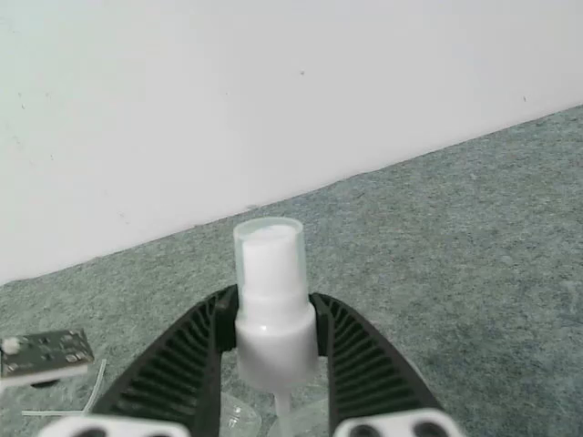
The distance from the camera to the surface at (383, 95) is 39.9 centimetres.
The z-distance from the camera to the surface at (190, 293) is 35.1 centimetres.
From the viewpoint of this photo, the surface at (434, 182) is 36.8 centimetres away.
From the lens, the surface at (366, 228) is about 35.1 centimetres away.
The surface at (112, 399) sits 8.2 centimetres from the camera.
